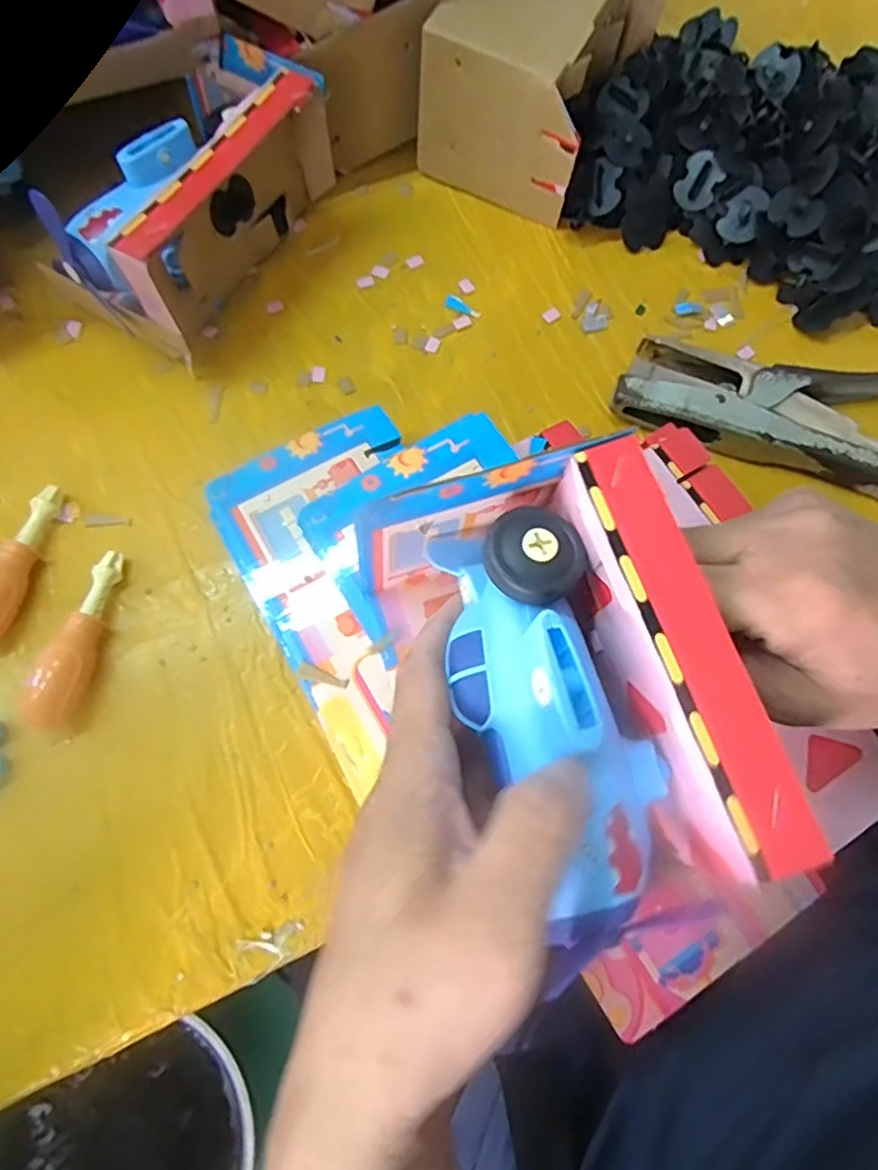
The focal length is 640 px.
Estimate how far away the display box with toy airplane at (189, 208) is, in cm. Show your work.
Opposite edges: (286, 60), (88, 310)
True size parallel to the image plane ≈ 19.2 cm
Apparent size = √((286 − 88)² + (310 − 60)²) = 319 px
Depth = focal length × true size / apparent size = 640 × 19.2 / 319 = 38.5 cm
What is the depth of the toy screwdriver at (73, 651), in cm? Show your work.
Opposite edges: (123, 554), (37, 728)
True size parallel to the image plane ≈ 10.2 cm
Apparent size = √((123 − 37)² + (728 − 554)²) = 194 px
Depth = focal length × true size / apparent size = 640 × 10.2 / 194 = 33.6 cm
